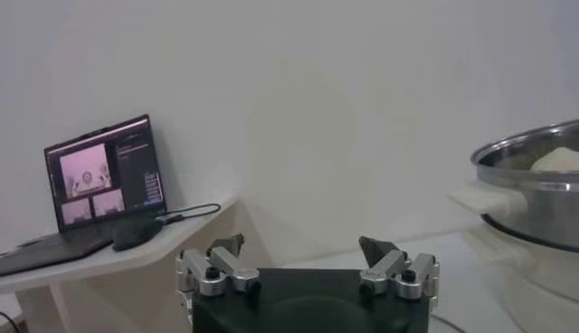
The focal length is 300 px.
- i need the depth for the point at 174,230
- Roughly 56.8 centimeters.
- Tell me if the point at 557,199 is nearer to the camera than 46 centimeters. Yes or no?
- Yes.
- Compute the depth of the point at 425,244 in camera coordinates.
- Roughly 66.1 centimeters.
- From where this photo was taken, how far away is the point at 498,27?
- Roughly 61.6 centimeters.
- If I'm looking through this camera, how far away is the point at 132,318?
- Roughly 90.4 centimeters.
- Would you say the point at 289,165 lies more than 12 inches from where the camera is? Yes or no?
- Yes.
